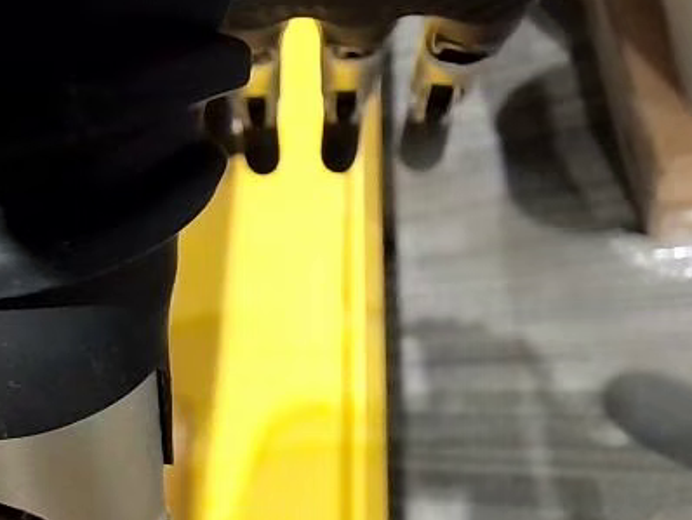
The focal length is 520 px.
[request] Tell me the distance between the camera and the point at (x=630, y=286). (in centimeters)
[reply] 57.4 centimeters.
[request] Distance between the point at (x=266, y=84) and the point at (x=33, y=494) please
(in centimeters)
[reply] 10.9 centimeters.
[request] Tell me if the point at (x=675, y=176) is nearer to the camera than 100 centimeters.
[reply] Yes.
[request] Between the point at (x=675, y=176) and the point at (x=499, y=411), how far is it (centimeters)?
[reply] 28.3 centimeters.
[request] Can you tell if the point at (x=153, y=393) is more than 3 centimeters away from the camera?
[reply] Yes.
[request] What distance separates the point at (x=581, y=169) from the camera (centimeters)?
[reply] 61.3 centimeters.
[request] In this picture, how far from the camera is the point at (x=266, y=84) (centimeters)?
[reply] 14.0 centimeters.
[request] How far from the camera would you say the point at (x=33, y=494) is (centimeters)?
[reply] 6.7 centimeters.
